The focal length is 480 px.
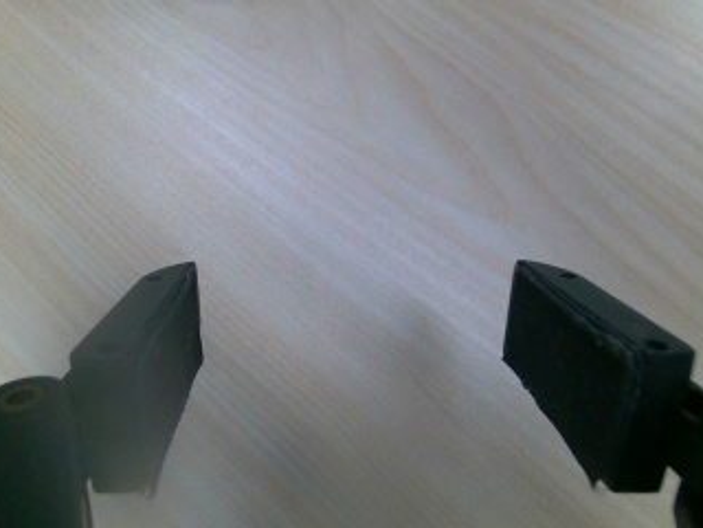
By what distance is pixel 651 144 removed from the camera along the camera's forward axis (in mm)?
159

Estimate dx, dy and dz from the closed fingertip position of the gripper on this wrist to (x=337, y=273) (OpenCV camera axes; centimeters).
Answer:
(-0.4, -0.3, 3.5)

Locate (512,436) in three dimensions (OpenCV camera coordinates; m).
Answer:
(0.047, 0.050, 0.143)

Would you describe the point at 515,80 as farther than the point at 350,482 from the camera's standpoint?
Yes

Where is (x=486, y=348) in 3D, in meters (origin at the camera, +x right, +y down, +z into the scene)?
(0.040, 0.025, 0.147)

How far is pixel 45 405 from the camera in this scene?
5.9 centimetres

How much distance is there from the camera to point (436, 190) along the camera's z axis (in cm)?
15.3

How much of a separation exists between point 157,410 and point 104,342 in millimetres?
14

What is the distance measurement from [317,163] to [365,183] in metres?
0.02

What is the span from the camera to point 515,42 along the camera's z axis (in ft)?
0.53

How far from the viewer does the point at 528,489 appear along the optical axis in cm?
14.1

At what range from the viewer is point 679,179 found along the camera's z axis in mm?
157

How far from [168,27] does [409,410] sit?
0.485ft

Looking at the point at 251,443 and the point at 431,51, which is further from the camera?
the point at 431,51

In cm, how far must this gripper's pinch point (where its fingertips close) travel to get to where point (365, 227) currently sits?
4.2

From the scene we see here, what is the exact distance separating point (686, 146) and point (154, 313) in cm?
16.7

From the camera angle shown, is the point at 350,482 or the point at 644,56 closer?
the point at 350,482

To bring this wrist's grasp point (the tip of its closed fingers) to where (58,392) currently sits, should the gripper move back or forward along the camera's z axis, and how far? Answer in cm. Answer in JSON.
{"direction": "back", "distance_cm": 5.1}

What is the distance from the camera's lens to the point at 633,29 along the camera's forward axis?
164 mm

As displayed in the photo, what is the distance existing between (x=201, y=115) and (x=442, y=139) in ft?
0.26

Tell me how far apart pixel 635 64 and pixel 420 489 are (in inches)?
5.92

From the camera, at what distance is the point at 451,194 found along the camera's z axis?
15.3 cm

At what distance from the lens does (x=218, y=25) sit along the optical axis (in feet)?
0.52

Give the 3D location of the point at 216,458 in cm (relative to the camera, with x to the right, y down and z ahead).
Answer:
(-4.0, 5.7, 13.8)

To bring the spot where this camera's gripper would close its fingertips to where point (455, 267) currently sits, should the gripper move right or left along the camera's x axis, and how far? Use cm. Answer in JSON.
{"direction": "right", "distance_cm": 3.2}
